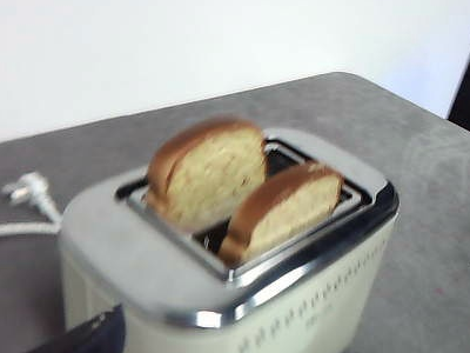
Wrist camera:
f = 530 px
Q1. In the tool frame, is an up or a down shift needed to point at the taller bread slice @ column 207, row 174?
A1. down

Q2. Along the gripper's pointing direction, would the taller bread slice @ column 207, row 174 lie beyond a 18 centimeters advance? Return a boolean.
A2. true

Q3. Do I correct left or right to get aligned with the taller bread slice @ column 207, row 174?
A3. left

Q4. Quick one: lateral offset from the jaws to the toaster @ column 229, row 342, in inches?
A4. left by 1.8 inches

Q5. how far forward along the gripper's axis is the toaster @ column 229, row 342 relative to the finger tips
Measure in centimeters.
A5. 15.5 centimeters

